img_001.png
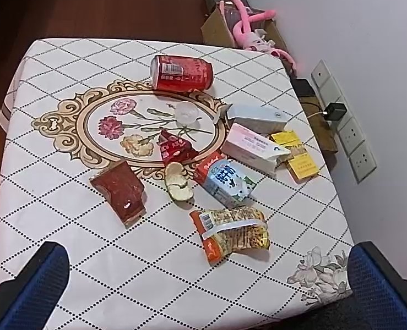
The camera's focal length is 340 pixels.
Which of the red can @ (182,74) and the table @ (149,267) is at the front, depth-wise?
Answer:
The table
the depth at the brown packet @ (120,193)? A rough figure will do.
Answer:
19 inches
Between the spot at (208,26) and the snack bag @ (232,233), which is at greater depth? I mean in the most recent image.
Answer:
The spot at (208,26)
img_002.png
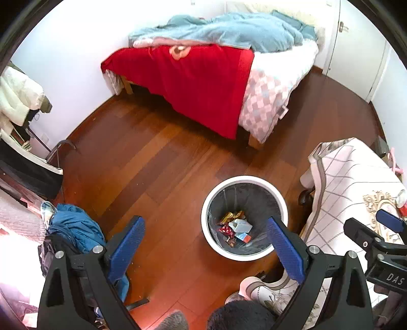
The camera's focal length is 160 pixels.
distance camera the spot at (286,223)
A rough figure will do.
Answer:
15 inches
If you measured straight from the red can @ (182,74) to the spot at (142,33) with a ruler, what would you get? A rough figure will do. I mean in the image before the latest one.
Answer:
37 inches
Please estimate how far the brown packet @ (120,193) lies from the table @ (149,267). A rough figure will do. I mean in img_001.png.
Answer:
4 inches
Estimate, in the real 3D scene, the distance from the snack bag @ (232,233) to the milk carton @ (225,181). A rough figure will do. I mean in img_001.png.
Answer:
3 inches
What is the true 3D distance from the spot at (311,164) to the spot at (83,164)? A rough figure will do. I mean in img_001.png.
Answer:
16 inches
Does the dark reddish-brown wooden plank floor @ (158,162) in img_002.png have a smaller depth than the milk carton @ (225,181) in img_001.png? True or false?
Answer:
False
